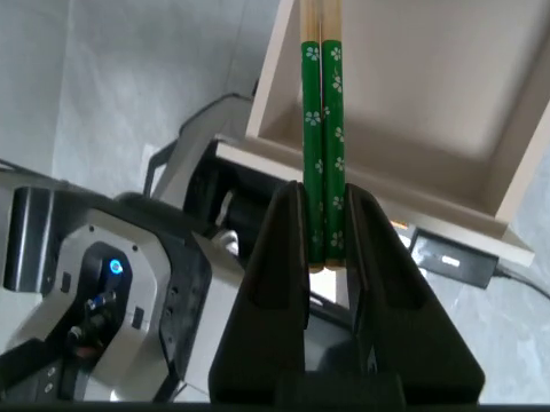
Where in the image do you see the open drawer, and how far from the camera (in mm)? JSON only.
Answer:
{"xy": [433, 103], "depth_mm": 545}

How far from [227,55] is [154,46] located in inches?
9.31

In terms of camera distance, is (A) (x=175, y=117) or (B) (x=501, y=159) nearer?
(B) (x=501, y=159)

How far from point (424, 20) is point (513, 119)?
7.51 inches

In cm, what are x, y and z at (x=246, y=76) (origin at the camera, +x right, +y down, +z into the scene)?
(-7.5, -35.6, 102.3)

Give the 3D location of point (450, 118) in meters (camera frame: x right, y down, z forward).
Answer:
(0.262, -0.131, 0.541)

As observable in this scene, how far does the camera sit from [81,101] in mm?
1249

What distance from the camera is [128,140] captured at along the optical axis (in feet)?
4.033

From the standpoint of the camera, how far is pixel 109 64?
116.9cm

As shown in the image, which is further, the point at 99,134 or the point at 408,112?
the point at 99,134

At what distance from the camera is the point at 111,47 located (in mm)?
1149

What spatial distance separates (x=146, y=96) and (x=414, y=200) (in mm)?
959

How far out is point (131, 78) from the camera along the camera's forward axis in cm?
115.6

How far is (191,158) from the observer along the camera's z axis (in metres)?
0.846

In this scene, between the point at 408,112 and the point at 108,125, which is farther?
the point at 108,125

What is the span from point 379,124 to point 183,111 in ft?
2.344

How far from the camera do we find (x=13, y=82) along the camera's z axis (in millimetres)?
1085

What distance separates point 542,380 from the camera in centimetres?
93.4
